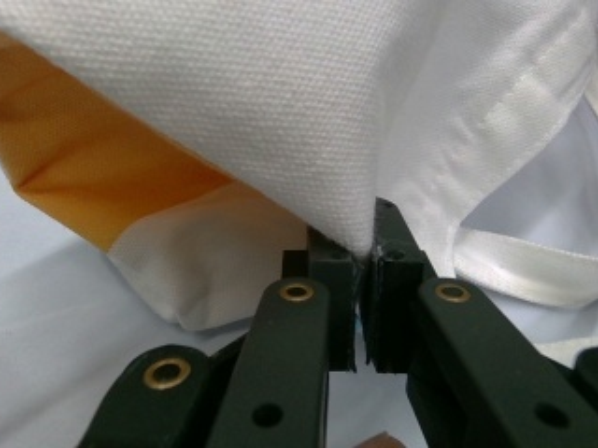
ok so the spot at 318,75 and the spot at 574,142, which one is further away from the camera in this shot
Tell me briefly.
The spot at 574,142.
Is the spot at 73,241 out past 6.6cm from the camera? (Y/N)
Y
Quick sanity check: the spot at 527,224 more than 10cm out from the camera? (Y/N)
Y
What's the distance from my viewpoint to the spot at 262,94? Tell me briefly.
7.1cm, roughly.
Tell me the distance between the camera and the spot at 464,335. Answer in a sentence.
The depth is 6.2cm.
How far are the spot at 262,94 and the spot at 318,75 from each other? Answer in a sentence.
I get 1.1cm.
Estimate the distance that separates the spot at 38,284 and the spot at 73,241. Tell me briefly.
roughly 1.9cm
